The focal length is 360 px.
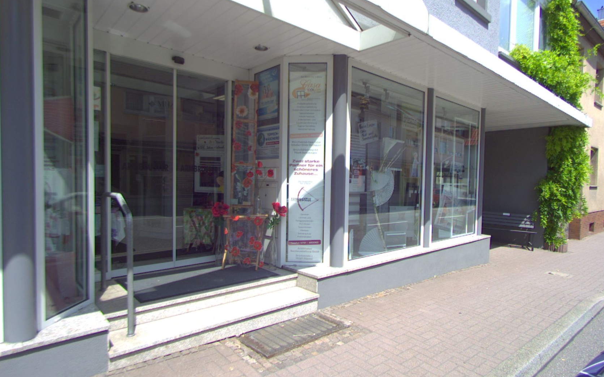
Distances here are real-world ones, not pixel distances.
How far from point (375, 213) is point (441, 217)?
1738 mm

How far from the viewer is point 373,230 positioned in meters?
5.34

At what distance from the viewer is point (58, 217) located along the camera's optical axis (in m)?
3.24

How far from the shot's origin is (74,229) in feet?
12.1

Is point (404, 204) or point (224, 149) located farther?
point (404, 204)

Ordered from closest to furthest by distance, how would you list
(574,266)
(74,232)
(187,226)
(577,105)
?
(74,232)
(187,226)
(574,266)
(577,105)

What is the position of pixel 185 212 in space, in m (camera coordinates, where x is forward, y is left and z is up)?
(5.08, 1.65, -0.33)

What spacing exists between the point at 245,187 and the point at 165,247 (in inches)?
66.5

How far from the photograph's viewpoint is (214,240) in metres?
4.74

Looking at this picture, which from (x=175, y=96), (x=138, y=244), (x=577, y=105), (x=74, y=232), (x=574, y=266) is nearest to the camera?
(x=74, y=232)

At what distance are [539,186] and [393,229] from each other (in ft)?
18.3

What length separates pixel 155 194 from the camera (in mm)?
6747

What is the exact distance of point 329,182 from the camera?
4.29 meters

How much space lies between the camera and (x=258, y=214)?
4457 millimetres

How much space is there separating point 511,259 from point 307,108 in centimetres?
571

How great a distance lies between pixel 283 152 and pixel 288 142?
149 millimetres

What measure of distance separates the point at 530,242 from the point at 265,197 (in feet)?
26.4

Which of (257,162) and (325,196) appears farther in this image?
(257,162)

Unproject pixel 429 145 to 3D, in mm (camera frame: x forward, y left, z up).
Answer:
(6877, -2430, 795)

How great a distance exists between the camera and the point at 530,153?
9325 mm

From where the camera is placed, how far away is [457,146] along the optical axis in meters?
7.15

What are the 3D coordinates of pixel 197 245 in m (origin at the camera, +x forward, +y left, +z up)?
(5.42, 1.58, -0.83)

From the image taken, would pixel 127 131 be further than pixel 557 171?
No
